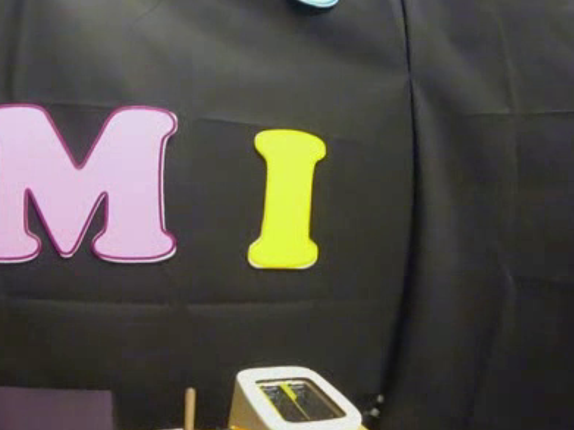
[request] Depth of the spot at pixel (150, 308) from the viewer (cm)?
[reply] The camera is 86.0 centimetres from the spot at pixel (150, 308).
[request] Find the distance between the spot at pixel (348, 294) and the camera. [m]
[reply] The camera is 1.095 metres from the spot at pixel (348, 294).
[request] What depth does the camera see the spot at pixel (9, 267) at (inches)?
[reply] The camera is 28.7 inches from the spot at pixel (9, 267).
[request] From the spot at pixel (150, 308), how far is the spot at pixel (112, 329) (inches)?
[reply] It comes to 3.3 inches.
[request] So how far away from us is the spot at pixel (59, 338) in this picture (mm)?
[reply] 774 millimetres or so.
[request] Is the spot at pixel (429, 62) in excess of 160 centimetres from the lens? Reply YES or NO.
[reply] NO.
